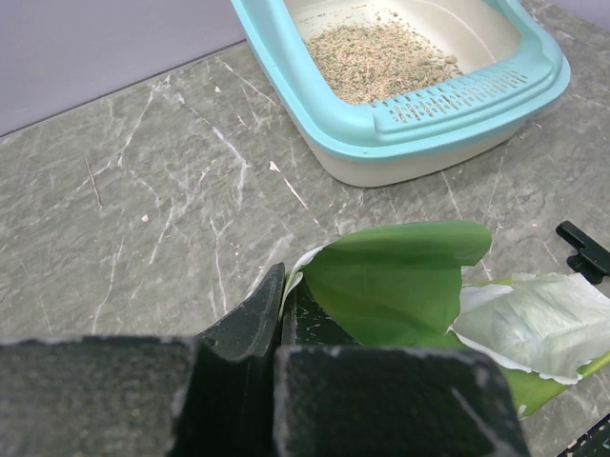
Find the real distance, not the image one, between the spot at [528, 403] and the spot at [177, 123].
Around 21.5 in
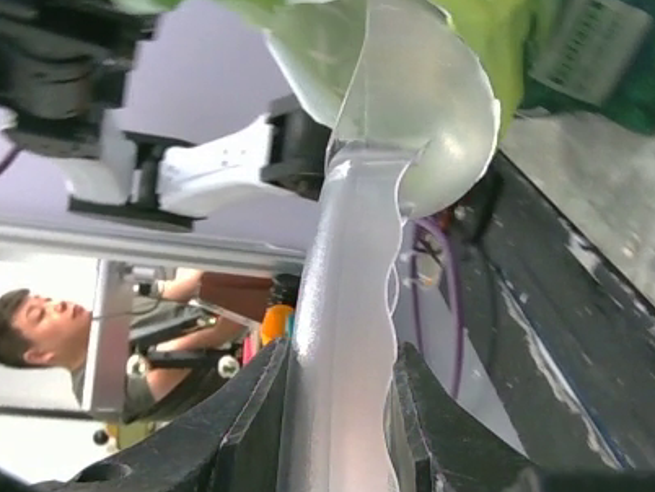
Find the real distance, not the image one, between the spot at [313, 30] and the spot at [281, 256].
Around 24.8 in
